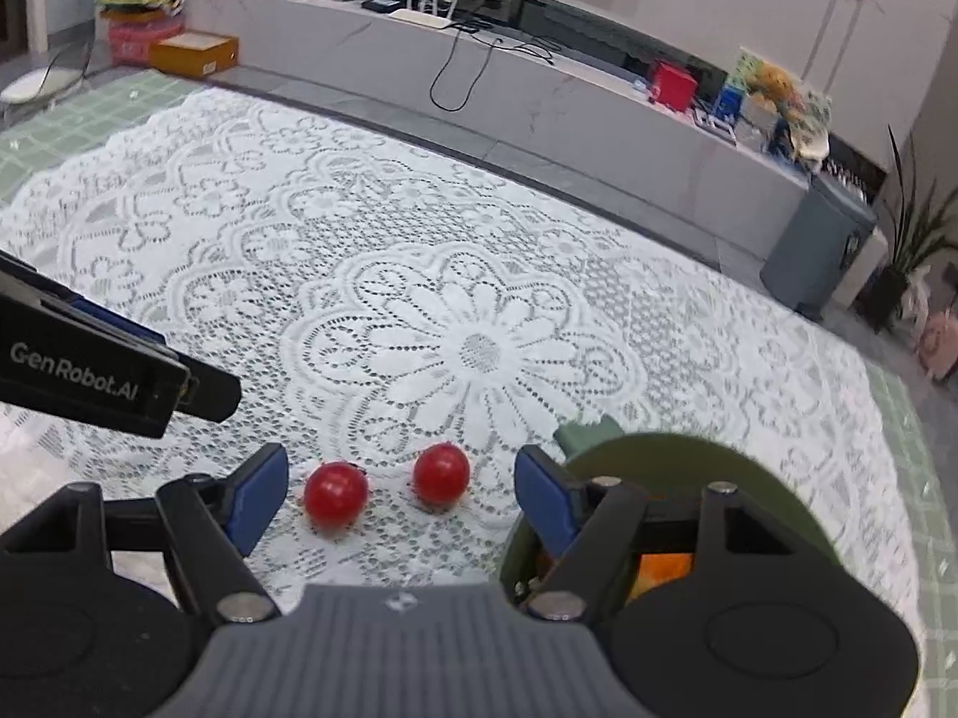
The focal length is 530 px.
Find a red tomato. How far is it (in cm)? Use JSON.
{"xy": [440, 476], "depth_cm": 26.4}
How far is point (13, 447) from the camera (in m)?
0.240
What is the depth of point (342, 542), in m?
0.249
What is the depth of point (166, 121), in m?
0.549
